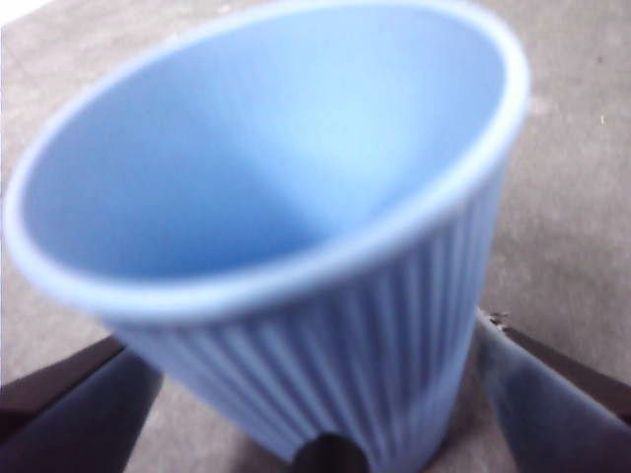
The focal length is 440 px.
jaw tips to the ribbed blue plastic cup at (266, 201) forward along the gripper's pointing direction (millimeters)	7
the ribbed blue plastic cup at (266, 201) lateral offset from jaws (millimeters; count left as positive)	16
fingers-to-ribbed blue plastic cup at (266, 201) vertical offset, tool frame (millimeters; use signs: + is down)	-35
